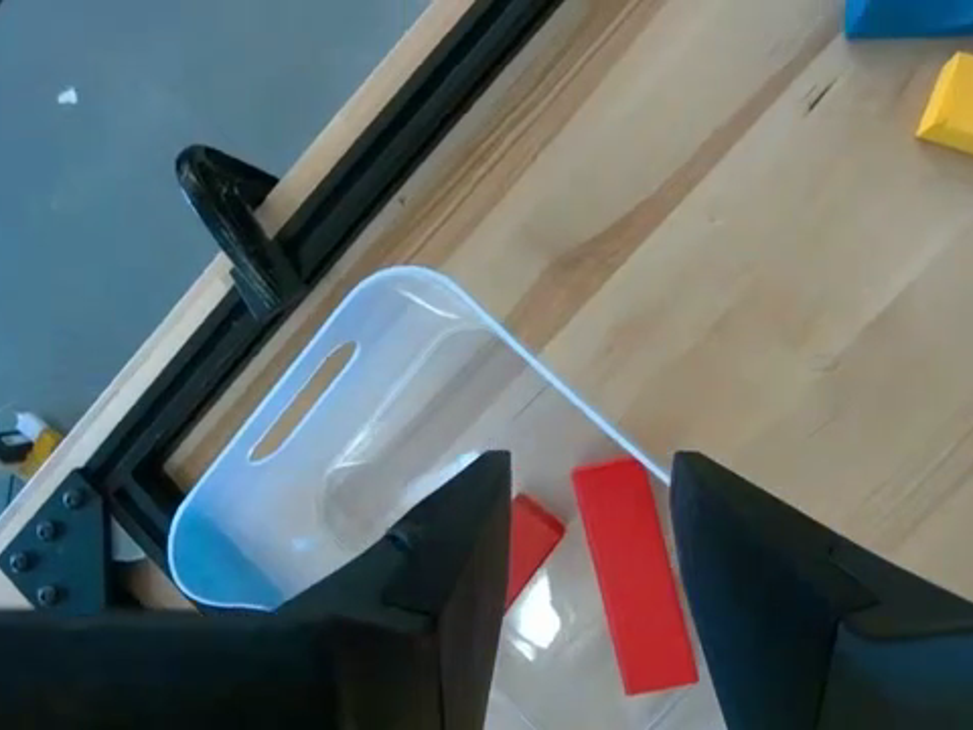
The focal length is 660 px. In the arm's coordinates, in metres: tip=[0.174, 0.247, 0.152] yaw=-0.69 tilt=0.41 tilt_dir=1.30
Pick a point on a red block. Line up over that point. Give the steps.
Red block: pixel (611, 485)
Spot straight below the gripper: (638, 427)
Error right in the image ≈ -0.010 m
Error up in the image ≈ -0.022 m
Image right, in the arm's axes = (cos(yaw), sin(yaw)) = (cos(-0.69), sin(-0.69)) = (0.771, -0.637)
Image up, in the arm's axes = (-sin(yaw), cos(yaw)) = (0.637, 0.771)
Move = error right × image right + error up × image up = -0.010 × (0.771, -0.637) + (-0.022) × (0.637, 0.771) = (-0.022, -0.011) m
Target = tip + move = (0.174, 0.247) + (-0.022, -0.011) = (0.152, 0.236) m
Distance to move = √((-0.022)² + (-0.011)²) = 0.025 m
Lined up before the move (within 0.02 m)? 0.025 ≥ 0.02, so no
